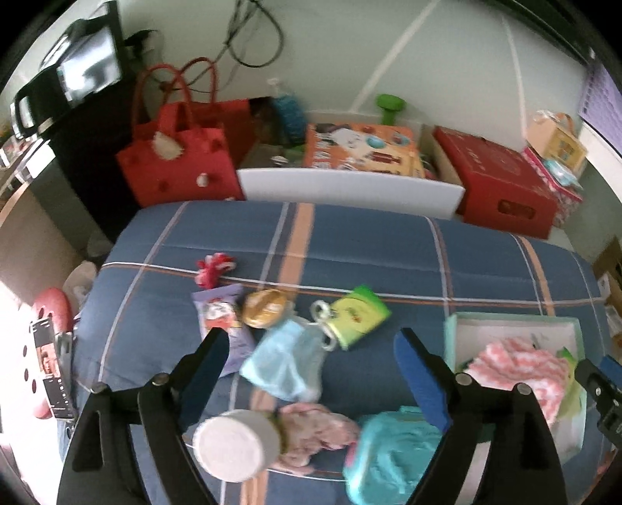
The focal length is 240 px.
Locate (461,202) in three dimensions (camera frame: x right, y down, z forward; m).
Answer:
(0.329, -0.141, 0.430)

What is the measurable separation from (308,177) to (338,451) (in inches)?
15.50

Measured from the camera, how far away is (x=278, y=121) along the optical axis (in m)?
0.536

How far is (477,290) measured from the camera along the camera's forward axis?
279 millimetres

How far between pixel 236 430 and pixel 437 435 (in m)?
0.141

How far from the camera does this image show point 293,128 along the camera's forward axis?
0.542m

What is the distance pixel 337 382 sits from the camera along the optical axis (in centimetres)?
22.9

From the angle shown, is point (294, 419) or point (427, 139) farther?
point (427, 139)

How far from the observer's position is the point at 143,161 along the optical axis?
0.381m

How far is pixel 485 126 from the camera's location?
0.474m

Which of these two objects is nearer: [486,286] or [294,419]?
[294,419]

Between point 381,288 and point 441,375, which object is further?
point 381,288

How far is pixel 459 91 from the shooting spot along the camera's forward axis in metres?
0.419

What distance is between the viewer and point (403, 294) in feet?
0.931

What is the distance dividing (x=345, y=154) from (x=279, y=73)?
1.030ft

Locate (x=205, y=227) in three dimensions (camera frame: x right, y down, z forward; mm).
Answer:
(-171, -64, 361)

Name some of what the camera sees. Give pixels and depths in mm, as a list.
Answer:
- pale blue gauze pouch [282, 361]: 222 mm
- white-capped cylindrical bottle [229, 445]: 118 mm
- green-and-yellow sponge block [360, 317]: 247 mm
- pink crumpled cloth [315, 431]: 163 mm
- blue plaid bedspread [389, 249]: 326 mm
- small red knitted toy [212, 268]: 285 mm

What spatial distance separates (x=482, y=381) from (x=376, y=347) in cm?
12.5
